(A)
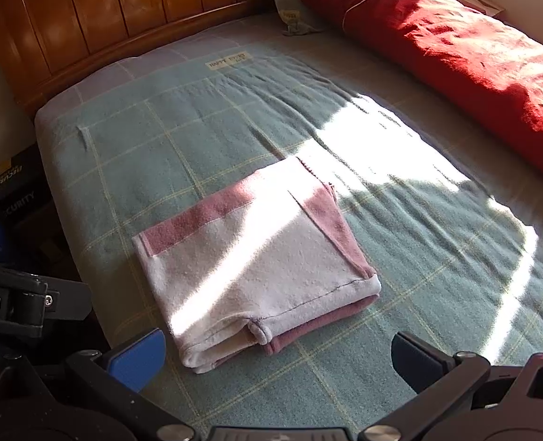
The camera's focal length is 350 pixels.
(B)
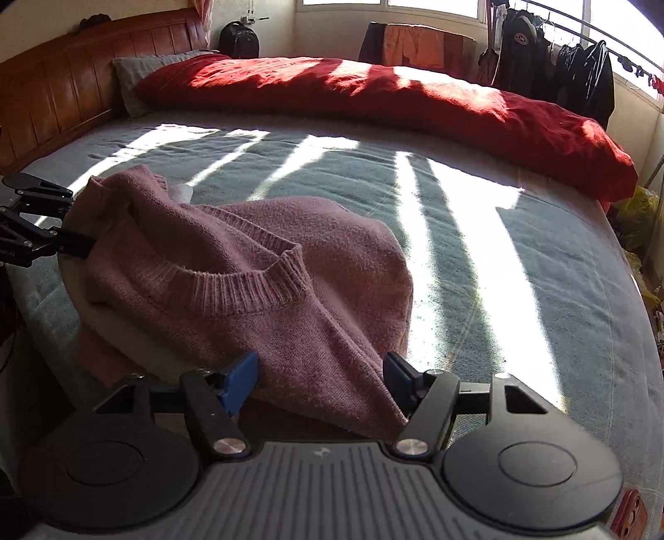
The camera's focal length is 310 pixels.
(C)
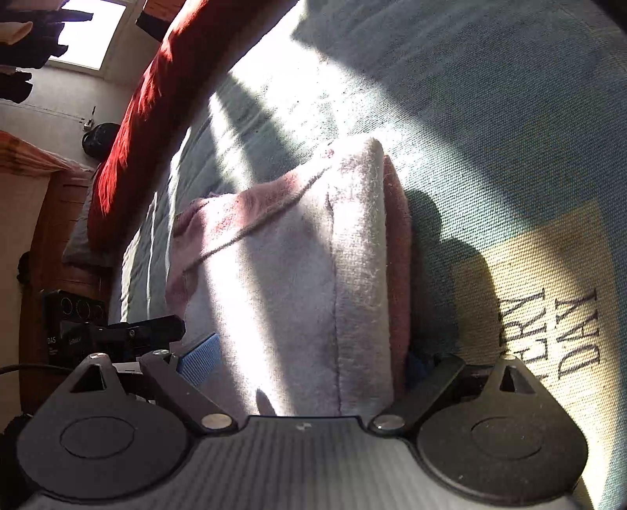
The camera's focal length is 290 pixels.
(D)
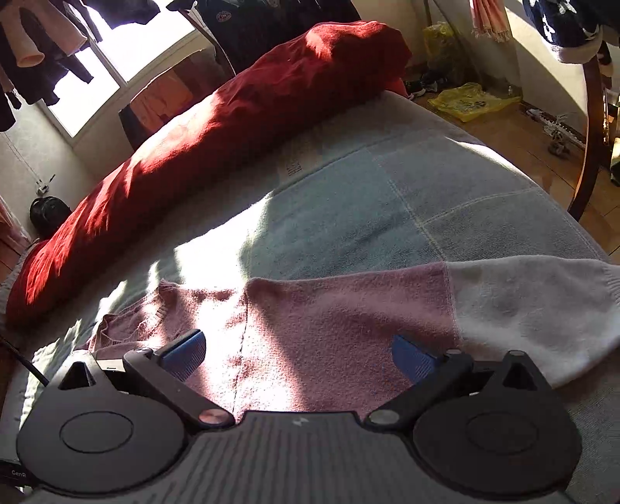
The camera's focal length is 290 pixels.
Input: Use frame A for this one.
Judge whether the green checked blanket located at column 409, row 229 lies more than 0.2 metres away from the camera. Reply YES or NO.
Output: YES
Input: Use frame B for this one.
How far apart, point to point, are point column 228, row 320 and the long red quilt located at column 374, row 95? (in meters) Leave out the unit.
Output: 0.737
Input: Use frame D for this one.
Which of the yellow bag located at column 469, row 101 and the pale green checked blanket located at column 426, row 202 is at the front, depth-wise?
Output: pale green checked blanket
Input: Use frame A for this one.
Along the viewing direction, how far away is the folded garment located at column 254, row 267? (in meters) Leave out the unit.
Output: 0.414
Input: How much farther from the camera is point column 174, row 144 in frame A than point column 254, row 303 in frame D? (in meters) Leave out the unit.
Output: 0.340
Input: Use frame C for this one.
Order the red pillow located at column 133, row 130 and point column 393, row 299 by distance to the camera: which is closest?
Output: point column 393, row 299
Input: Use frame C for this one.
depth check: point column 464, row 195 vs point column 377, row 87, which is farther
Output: point column 377, row 87
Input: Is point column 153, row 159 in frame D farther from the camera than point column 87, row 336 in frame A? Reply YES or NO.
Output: NO
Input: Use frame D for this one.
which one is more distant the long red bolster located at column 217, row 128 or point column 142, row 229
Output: point column 142, row 229
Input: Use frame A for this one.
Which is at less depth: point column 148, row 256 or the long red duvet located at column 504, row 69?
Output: point column 148, row 256
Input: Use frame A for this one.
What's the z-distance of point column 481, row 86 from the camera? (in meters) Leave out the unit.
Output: 0.608
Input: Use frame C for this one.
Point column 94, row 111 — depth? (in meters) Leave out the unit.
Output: 1.637
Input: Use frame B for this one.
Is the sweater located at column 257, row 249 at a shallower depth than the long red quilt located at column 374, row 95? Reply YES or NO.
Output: YES
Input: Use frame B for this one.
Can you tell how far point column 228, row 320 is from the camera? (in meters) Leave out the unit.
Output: 0.142
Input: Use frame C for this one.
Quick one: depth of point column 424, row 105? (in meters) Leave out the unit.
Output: 0.138
